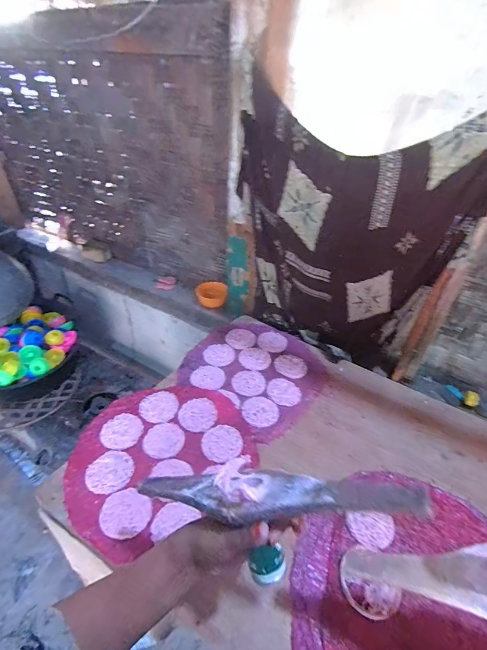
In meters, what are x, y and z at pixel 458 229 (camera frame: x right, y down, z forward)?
(0.408, -0.181, 0.642)

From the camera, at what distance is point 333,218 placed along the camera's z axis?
2.491ft

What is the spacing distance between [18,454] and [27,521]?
0.438 meters

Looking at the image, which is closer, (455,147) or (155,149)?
(455,147)

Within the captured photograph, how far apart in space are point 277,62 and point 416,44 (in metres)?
0.268

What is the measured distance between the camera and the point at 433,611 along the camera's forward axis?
484 millimetres

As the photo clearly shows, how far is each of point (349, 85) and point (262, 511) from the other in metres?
0.796

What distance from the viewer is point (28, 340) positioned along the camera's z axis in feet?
3.725

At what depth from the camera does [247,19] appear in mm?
687

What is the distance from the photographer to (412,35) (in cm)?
61.3

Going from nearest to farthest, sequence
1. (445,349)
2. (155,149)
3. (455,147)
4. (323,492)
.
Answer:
1. (323,492)
2. (455,147)
3. (445,349)
4. (155,149)

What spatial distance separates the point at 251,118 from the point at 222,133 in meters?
0.231

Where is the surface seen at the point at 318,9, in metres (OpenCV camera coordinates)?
(0.146, -0.610, 0.657)

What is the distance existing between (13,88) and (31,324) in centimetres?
92.2

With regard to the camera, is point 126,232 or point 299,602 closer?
point 299,602

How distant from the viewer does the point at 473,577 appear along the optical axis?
30.6cm

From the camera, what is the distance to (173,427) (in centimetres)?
68.1

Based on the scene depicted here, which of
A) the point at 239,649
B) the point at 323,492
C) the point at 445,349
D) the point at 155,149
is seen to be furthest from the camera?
the point at 155,149

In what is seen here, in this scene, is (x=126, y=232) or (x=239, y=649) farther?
(x=126, y=232)

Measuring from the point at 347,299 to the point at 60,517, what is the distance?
0.731m

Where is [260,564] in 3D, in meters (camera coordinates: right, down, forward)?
(0.014, 0.210, 0.297)

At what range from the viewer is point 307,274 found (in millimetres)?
868

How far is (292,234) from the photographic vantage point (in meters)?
0.825
